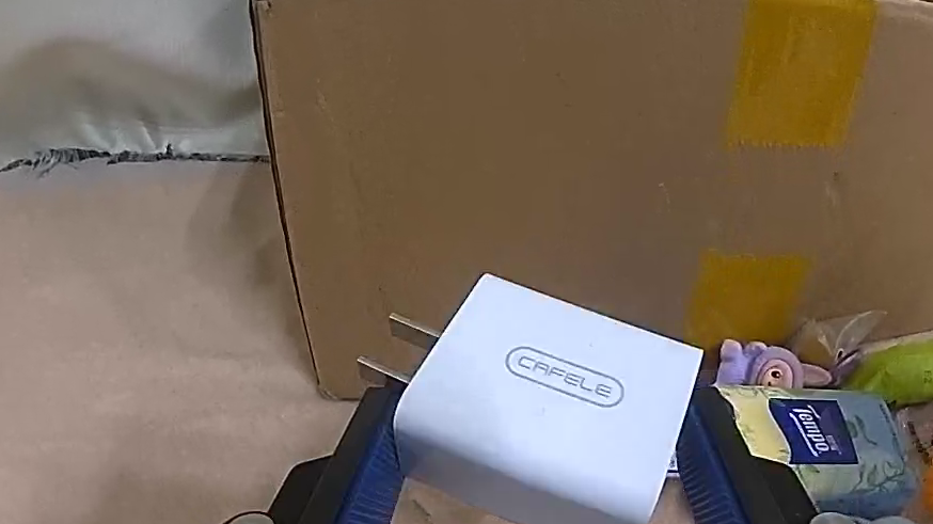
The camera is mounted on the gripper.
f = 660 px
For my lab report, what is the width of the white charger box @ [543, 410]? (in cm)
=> Approximately 4.4cm.
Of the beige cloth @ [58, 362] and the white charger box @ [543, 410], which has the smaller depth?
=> The white charger box.
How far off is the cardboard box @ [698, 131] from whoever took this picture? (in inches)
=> Approximately 8.0in.
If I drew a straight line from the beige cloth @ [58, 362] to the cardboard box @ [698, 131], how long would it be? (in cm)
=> Approximately 28.5cm.
